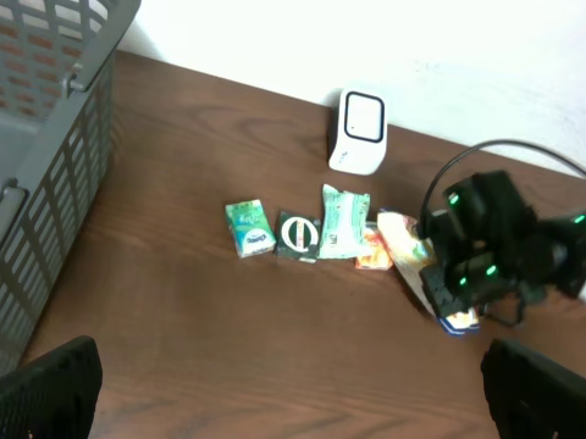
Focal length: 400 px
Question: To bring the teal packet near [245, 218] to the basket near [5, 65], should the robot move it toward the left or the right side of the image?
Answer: left

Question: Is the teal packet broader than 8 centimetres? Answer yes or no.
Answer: no

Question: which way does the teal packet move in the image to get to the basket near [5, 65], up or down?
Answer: up

